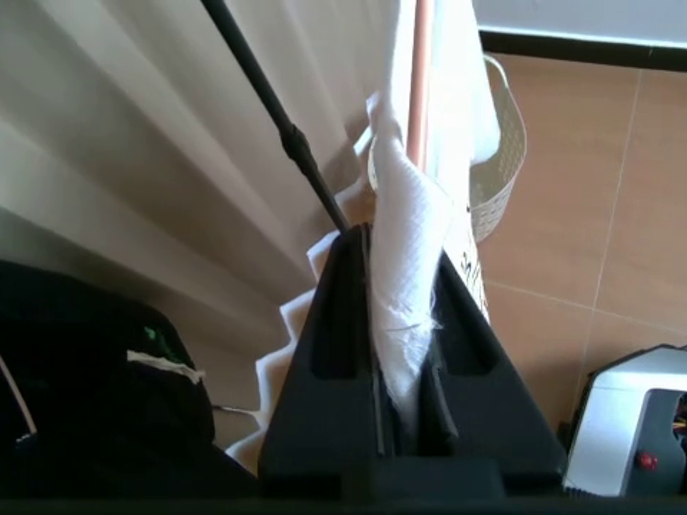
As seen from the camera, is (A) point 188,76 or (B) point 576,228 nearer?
(A) point 188,76

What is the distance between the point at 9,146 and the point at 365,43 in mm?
1036

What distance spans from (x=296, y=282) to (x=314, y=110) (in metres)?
0.473

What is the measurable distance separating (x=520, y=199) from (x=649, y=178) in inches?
13.87

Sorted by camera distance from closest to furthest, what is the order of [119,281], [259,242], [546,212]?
[119,281] < [259,242] < [546,212]

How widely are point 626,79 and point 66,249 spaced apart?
5.225 ft

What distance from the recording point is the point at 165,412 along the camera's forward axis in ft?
1.406

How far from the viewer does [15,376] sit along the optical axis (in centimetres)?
41.4

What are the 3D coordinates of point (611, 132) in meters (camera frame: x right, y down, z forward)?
(0.812, -0.379, 1.382)

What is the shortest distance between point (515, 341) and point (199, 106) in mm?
966

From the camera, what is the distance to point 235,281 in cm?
112.5

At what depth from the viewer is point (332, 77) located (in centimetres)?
122.6

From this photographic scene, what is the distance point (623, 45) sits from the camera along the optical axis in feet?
4.549

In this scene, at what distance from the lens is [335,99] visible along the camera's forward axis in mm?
1270

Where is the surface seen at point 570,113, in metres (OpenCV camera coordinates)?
(0.715, -0.454, 1.443)

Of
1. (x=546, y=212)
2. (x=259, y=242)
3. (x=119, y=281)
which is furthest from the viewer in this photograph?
(x=546, y=212)

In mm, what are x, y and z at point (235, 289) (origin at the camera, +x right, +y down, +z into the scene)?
(-257, 76, 1113)

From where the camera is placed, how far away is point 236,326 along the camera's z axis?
1087mm

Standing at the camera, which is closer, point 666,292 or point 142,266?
point 142,266

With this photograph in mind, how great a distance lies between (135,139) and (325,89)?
0.636m

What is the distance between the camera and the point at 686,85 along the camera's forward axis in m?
1.368

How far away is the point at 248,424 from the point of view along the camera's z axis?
4.018ft

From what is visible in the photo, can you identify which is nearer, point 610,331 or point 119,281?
point 119,281
